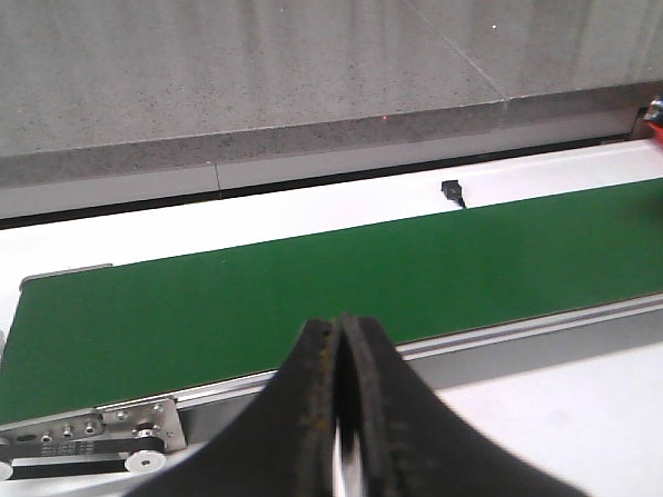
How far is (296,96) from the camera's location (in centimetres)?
69.9

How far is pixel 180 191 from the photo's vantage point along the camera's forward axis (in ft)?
2.25

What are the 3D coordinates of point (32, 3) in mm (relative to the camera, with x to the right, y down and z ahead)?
(-555, -455, 1011)

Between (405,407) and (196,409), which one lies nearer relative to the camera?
(405,407)

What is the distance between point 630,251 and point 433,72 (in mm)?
371

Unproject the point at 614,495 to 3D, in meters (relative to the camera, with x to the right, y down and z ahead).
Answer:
(0.206, 0.180, 0.405)

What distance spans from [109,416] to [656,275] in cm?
45.5

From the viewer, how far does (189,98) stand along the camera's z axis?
701 millimetres

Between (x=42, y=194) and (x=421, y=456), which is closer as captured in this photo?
(x=421, y=456)

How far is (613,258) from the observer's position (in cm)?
49.0

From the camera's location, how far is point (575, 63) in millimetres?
753

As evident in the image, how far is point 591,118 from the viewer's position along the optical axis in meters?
0.74

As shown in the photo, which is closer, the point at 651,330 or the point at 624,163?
the point at 651,330

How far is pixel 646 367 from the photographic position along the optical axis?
48.7 centimetres

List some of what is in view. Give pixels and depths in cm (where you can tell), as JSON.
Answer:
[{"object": "belt", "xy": [315, 288], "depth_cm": 47.5}, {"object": "thin wire", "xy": [453, 191]}]

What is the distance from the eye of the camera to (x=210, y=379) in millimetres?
408

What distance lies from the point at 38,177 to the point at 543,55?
68.7 cm

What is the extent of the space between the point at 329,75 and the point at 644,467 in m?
0.57
